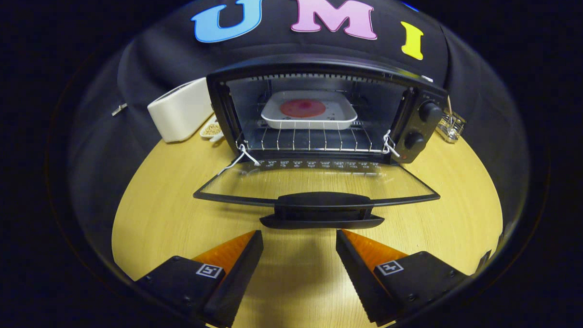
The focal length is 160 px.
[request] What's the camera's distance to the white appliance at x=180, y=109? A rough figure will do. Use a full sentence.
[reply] The distance from the camera to the white appliance at x=180, y=109 is 32 cm.
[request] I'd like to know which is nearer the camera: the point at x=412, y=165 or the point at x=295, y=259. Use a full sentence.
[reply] Of the point at x=412, y=165 and the point at x=295, y=259, nearest the camera position is the point at x=295, y=259.
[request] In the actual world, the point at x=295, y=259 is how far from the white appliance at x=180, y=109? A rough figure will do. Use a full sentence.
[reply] The 3D distance between the point at x=295, y=259 and the white appliance at x=180, y=109 comes to 45 cm.
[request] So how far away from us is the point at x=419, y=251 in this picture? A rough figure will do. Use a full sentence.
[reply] In this image, the depth of the point at x=419, y=251 is roughly 14 cm.
